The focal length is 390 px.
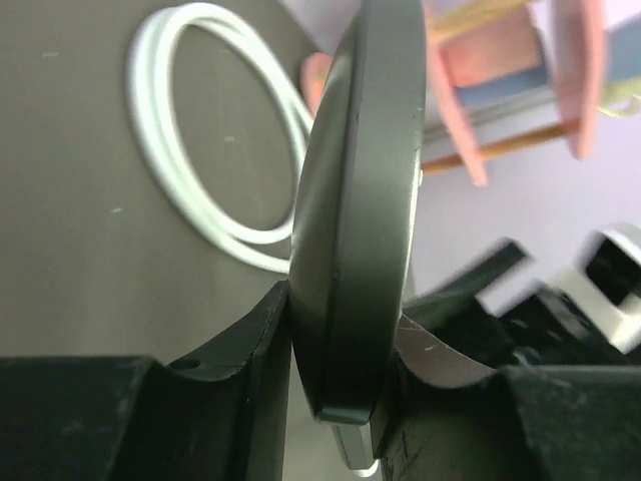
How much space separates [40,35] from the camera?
248 mm

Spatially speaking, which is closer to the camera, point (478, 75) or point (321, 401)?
point (321, 401)

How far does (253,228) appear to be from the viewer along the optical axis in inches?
15.72

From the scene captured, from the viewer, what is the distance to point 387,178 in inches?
2.66

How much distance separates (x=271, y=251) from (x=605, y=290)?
0.956 feet

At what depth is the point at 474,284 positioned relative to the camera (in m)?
0.282

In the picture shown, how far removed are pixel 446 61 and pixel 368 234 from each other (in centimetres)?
55.5

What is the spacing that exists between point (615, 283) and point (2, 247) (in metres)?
0.366

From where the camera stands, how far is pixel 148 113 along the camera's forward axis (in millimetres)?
295

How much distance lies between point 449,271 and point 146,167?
727 mm

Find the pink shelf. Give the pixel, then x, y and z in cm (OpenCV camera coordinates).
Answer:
[501, 70], at (24.1, -23.4, 53.1)

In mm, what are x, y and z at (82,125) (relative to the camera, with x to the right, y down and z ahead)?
(-162, -77, 259)

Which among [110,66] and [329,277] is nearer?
[329,277]

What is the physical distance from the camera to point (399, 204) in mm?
68

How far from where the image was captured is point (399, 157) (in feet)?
0.222

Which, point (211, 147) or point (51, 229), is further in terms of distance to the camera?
point (211, 147)

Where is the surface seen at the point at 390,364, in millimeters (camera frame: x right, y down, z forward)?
(12, 24, 75)

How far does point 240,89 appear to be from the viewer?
433 millimetres
